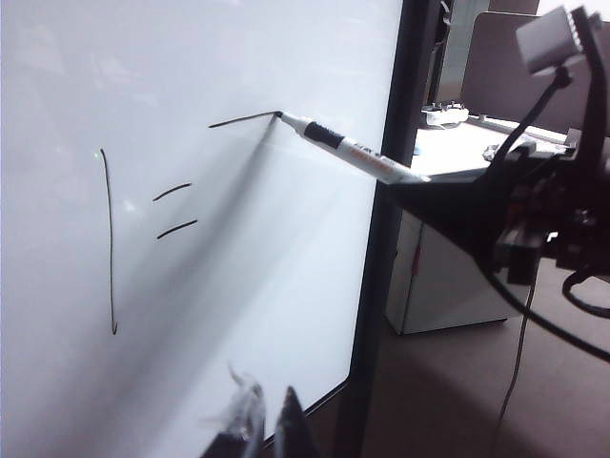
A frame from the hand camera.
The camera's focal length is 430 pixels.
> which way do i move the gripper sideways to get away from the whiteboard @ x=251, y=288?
Right
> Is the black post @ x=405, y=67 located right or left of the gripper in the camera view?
Right
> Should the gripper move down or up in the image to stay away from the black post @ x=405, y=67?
Down
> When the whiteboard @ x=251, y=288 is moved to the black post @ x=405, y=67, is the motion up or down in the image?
Up
